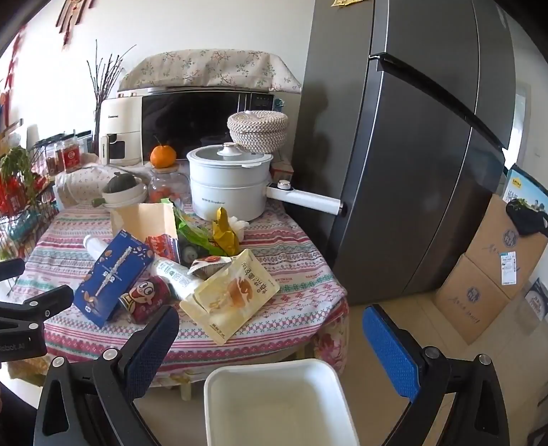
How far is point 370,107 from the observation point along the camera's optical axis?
1.407ft

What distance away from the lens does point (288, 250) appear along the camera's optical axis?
1.689 ft

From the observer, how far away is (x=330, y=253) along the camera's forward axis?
2.070 ft

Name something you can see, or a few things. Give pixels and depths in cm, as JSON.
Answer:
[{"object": "white bin", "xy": [280, 411], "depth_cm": 36.6}]

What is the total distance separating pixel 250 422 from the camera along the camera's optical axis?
0.335m

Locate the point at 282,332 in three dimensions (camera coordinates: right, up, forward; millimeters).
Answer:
(14, -175, 323)

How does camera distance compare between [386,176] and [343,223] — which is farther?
[343,223]

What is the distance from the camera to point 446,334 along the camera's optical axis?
645mm

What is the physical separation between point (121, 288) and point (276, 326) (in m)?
0.274

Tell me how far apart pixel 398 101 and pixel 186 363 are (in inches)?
26.41

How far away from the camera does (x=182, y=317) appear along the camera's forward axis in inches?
12.57

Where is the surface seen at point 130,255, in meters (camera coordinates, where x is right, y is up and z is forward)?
(-0.265, -0.053, 0.341)

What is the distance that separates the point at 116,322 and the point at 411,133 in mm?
747

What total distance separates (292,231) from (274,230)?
0.168 ft

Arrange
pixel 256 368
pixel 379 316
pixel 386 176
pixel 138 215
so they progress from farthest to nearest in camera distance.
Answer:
pixel 386 176 → pixel 138 215 → pixel 256 368 → pixel 379 316

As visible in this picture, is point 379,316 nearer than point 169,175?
Yes

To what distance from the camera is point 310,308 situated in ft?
1.179

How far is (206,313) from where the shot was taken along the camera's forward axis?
12.07 inches
